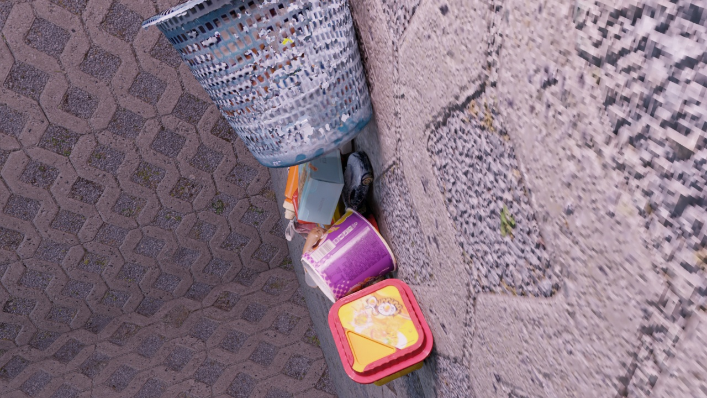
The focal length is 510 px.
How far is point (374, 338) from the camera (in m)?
0.61
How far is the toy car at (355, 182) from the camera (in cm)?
72.1
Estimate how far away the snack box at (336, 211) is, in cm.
90.1
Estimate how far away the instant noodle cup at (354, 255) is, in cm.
70.7
